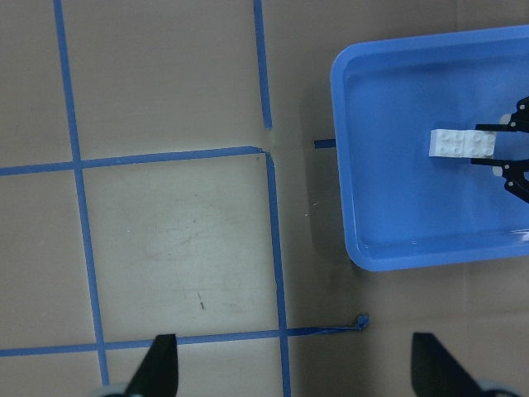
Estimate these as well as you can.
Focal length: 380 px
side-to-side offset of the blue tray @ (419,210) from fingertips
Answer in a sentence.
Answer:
It comes to 17.7 cm right.
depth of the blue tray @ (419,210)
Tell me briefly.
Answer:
48.3 cm from the camera.
